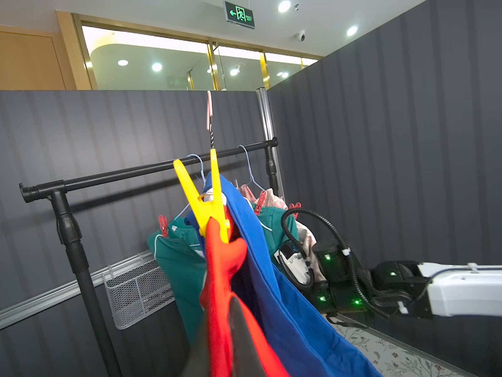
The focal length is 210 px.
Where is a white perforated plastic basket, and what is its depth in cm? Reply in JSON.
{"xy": [138, 286], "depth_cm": 53.7}
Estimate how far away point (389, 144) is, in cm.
64.7
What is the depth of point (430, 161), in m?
0.581
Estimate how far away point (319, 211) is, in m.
0.888
